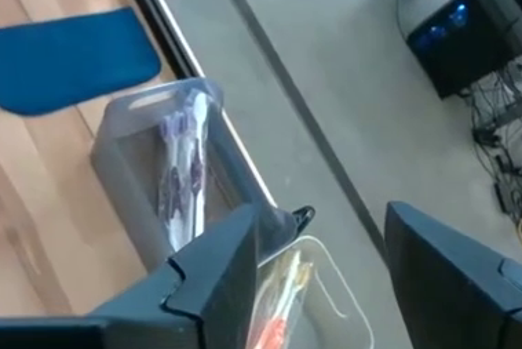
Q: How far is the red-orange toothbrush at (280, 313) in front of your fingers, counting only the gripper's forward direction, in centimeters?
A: 25.7 centimeters
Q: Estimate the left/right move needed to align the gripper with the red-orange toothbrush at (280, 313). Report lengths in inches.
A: left 0.8 inches
